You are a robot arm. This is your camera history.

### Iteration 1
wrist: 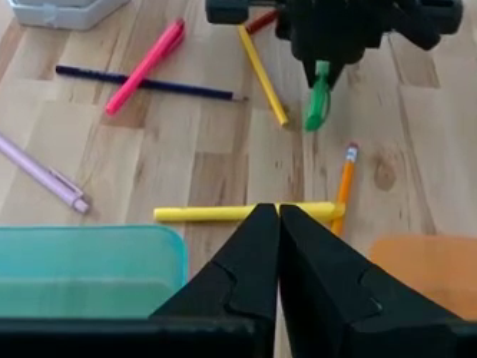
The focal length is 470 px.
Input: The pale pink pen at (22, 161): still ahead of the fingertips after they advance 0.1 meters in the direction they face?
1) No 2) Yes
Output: 2
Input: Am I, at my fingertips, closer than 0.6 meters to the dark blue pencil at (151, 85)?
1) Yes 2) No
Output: 1

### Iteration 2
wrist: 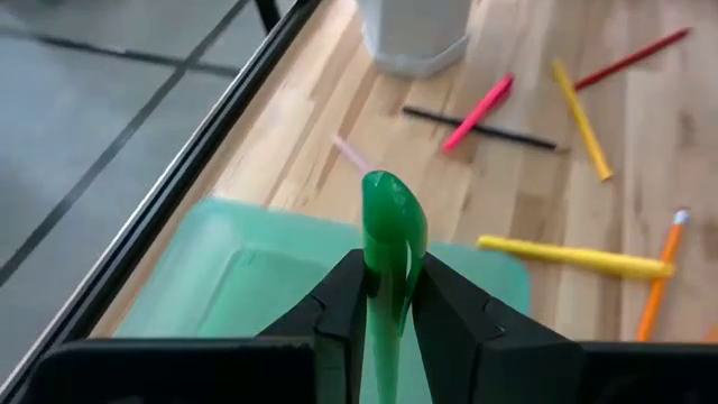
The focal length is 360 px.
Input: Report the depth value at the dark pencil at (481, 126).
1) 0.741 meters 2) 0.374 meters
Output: 2
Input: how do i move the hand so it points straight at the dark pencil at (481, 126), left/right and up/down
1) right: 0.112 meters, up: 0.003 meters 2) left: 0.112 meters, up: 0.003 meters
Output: 1

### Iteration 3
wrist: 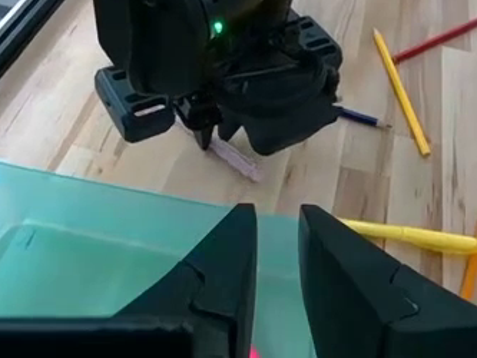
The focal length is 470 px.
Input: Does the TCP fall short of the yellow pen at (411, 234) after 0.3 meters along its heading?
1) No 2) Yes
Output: 1
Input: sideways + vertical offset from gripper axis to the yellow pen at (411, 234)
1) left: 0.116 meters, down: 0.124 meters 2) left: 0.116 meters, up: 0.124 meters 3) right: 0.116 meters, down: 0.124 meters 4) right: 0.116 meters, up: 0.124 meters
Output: 3

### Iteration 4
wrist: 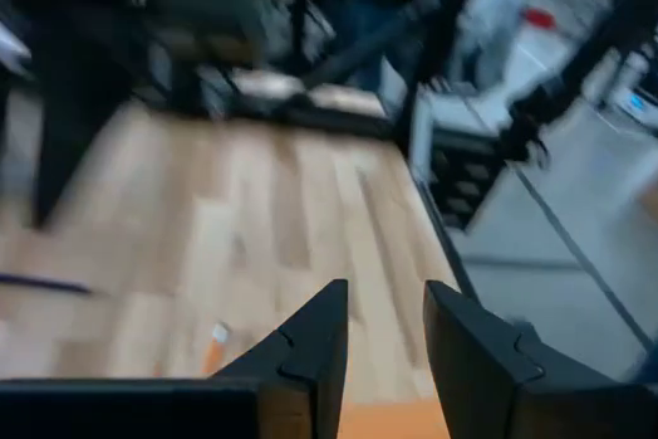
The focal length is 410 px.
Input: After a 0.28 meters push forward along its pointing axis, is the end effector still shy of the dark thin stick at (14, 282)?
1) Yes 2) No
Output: 2
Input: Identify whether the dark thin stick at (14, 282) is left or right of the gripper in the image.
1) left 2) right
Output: 1
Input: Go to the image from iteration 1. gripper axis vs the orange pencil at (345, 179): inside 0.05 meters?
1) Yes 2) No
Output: 2
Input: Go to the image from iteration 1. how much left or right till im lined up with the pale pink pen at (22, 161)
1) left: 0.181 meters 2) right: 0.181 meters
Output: 1
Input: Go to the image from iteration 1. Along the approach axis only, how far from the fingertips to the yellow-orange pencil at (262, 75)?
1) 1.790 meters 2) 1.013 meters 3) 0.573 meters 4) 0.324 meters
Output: 4
